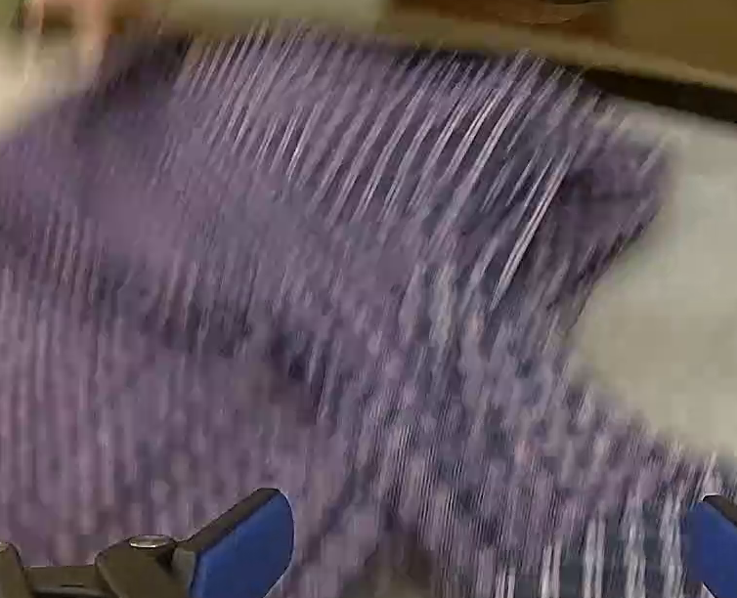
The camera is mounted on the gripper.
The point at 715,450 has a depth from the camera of 0.260 meters.
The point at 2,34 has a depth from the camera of 2.072 meters.
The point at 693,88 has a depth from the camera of 1.300 meters.
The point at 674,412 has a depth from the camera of 0.278 meters.
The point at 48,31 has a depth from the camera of 2.094 meters.
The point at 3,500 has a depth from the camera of 0.246 meters.
